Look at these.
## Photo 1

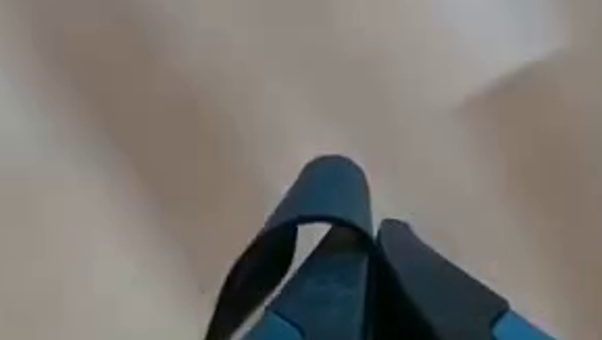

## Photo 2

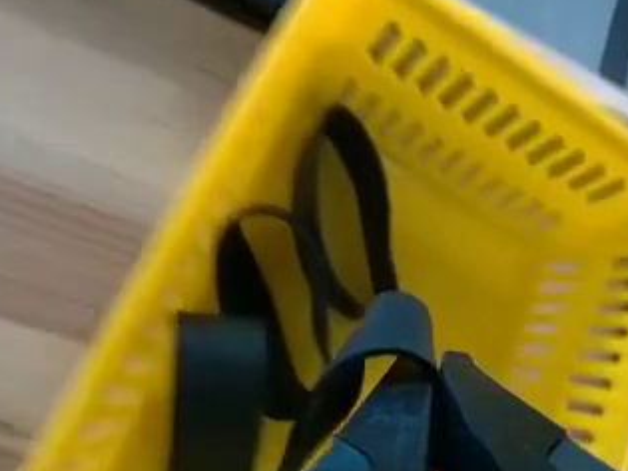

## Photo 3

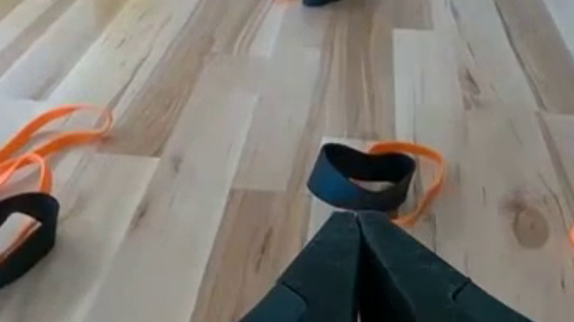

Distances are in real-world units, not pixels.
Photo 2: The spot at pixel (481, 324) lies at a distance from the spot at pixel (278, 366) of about 6.3 cm.
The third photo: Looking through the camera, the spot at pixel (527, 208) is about 27.9 cm away.
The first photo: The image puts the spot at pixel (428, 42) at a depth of 19.3 cm.
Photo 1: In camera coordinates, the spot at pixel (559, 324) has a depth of 22.2 cm.
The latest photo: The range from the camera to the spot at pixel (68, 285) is 24.8 cm.
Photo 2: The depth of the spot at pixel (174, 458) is 14.4 cm.
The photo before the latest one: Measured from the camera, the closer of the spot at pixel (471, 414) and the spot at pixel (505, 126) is the spot at pixel (471, 414).
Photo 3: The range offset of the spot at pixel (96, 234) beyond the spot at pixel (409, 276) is 19.5 cm.
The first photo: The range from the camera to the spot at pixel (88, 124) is 18.5 cm.
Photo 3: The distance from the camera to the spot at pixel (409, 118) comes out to 33.9 cm.
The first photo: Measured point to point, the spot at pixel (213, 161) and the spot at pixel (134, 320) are 5.2 cm apart.
